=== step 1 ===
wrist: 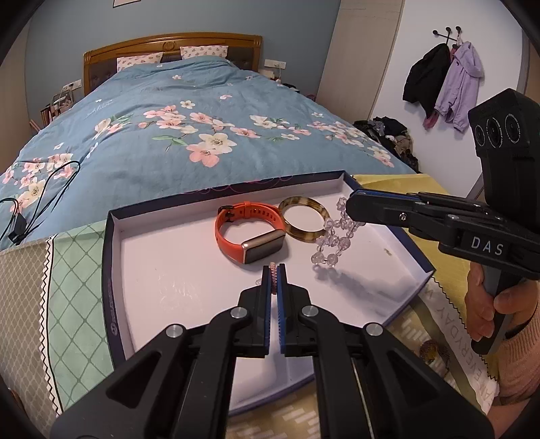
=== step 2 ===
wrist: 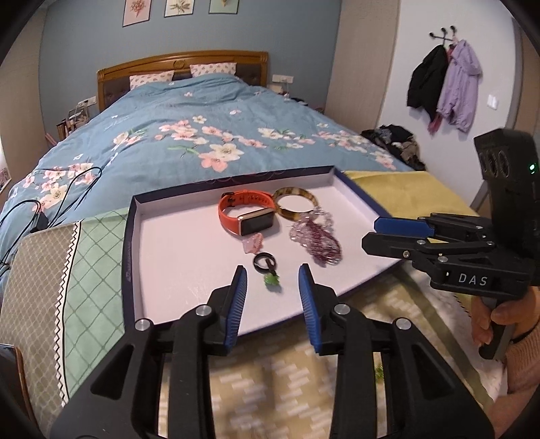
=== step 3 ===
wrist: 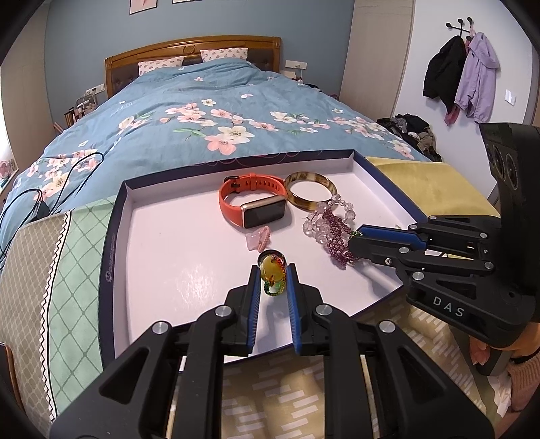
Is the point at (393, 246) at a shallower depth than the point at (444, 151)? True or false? true
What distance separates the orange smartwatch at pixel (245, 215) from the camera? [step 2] 21.3 cm
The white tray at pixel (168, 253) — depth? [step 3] 16.1 cm
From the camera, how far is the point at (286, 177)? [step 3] 24.7 cm
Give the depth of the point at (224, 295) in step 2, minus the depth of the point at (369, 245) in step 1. -13.8 cm
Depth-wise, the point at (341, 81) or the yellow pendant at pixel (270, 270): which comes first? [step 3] the yellow pendant at pixel (270, 270)
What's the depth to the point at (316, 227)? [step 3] 18.4 cm
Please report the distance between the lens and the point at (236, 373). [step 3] 10.3 cm
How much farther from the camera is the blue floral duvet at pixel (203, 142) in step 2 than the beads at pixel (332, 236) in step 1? 36.6 cm
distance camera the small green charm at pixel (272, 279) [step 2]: 17.8 cm
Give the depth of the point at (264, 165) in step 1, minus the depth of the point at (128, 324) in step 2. 33.2 cm
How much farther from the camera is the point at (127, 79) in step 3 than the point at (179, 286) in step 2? 112.1 cm
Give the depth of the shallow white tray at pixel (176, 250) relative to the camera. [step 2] 19.9 cm
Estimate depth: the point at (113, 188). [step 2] 34.9 cm
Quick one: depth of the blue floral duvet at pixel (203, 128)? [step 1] 49.7 cm
